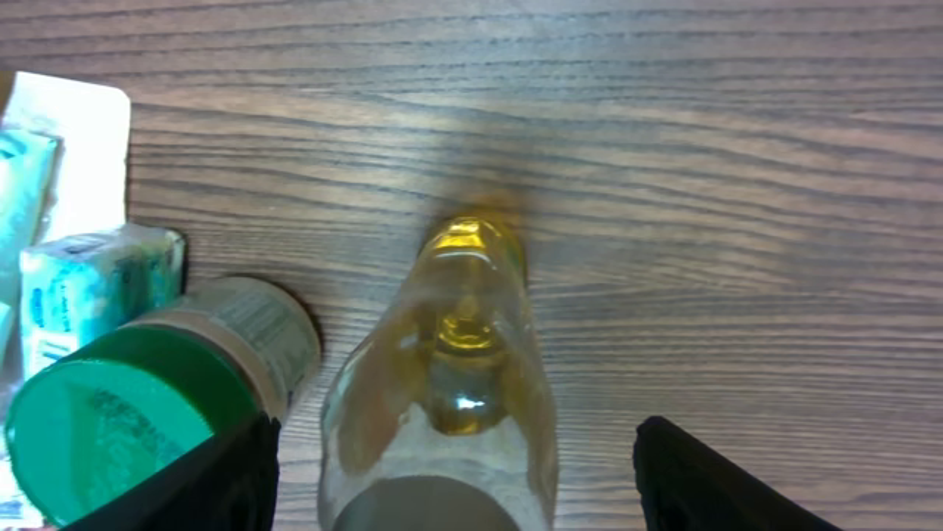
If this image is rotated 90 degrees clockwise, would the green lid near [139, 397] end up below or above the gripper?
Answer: above
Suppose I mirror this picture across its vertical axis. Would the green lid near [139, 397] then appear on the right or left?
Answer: right
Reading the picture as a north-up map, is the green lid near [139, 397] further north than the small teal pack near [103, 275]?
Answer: no
